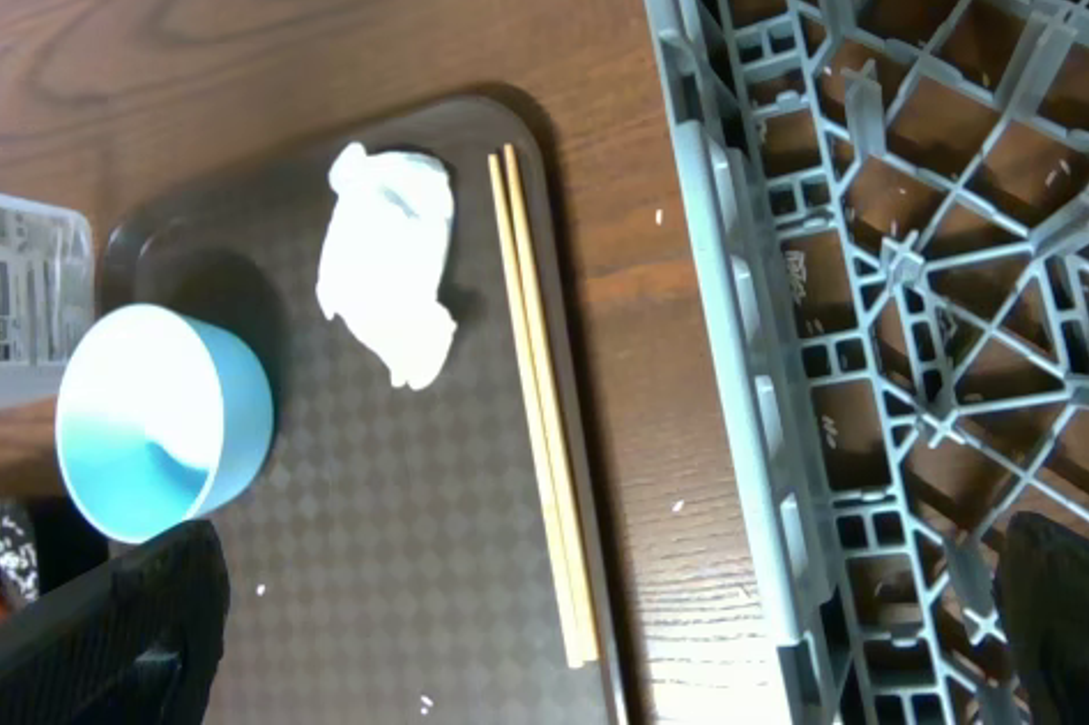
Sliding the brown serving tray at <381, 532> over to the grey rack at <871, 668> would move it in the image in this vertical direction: down.
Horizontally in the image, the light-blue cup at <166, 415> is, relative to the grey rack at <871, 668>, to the left.
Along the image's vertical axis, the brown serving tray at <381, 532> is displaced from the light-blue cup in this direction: down.
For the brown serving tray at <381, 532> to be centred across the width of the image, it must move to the right.
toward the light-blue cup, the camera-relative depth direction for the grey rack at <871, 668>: farther
